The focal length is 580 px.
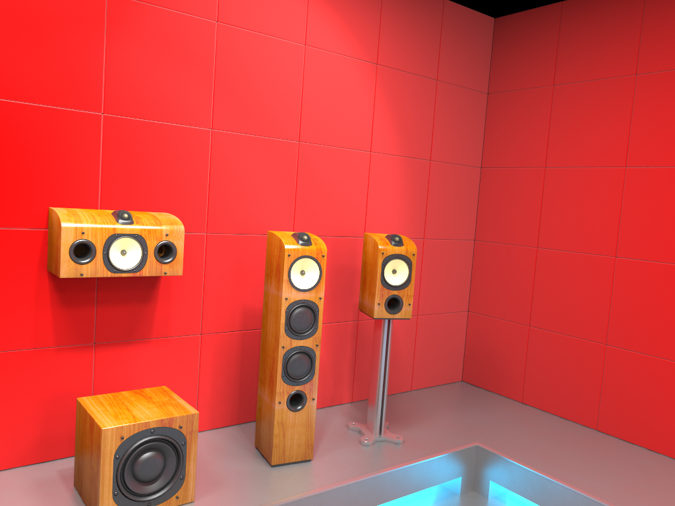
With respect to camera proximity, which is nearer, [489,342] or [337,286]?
[337,286]

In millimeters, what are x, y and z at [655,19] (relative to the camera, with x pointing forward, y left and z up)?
(3098, -1686, 1238)

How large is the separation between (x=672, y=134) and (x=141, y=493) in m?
3.01

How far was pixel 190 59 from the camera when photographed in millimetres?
2690

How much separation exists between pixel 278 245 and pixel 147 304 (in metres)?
0.68

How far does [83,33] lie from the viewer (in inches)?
94.8

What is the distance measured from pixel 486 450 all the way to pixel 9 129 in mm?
2620

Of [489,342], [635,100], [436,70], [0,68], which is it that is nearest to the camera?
[0,68]

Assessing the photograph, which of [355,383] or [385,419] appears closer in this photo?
[385,419]

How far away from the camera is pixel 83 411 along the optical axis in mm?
2212

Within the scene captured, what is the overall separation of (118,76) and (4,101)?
46 centimetres

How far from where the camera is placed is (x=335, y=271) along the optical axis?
132 inches

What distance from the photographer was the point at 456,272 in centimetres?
397

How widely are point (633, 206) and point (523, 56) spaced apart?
123 cm

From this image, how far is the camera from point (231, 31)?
9.18ft

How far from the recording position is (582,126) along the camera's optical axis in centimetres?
342

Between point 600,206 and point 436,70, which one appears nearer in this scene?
point 600,206

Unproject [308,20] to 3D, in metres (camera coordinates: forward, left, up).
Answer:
(3.05, 0.15, 1.21)

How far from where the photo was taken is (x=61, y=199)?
2.43 meters

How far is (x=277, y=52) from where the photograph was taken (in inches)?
117

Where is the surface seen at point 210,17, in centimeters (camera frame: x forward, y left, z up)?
(273, 59, 110)

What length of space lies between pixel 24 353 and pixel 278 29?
1.91 meters

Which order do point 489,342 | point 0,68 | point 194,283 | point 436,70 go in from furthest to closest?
point 489,342 → point 436,70 → point 194,283 → point 0,68
